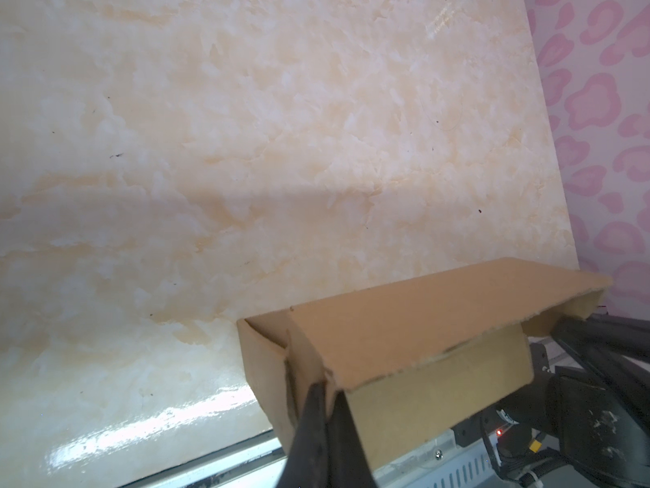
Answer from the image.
Can you see whether pixel column 620, row 308 or pixel column 239, row 281 is farther from the camera? Reply in plain English.
Answer: When pixel column 620, row 308 and pixel column 239, row 281 are compared by camera distance, the farther is pixel column 620, row 308.
Let me know the depth of pixel column 437, row 265. Reply in plain English.
Answer: The z-distance from the camera to pixel column 437, row 265 is 35.4 centimetres.
How far is pixel column 436, row 449 from pixel column 15, row 193? Reply in plain English.
Answer: The straight-line distance between pixel column 436, row 449 and pixel column 15, row 193 is 44.6 centimetres.
